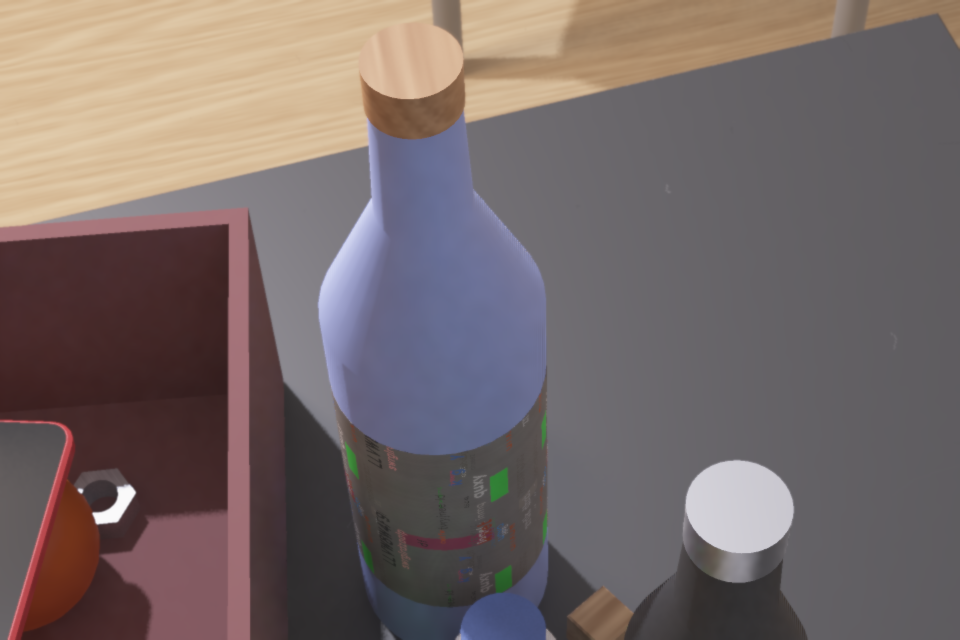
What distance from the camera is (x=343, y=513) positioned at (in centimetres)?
80.2

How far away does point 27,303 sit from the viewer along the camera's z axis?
772 mm

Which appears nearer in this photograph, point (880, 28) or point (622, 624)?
point (622, 624)

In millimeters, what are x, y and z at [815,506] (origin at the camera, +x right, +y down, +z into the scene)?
(141, 78, 796)

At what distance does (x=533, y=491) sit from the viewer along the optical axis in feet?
2.28

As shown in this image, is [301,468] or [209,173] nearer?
[301,468]

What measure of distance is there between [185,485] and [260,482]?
0.357ft

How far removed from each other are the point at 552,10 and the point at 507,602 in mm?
1336

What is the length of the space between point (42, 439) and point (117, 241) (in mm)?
82

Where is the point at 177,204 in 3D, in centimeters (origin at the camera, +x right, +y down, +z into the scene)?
(-14.4, -5.5, 90.5)

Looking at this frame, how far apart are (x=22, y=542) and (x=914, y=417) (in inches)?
14.88

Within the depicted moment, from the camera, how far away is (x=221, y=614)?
771 mm

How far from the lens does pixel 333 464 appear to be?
81.6 cm

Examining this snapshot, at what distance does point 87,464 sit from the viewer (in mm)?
815

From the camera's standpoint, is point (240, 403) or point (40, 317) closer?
point (240, 403)

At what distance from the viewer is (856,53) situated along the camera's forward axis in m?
0.95

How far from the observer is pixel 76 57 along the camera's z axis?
6.306ft
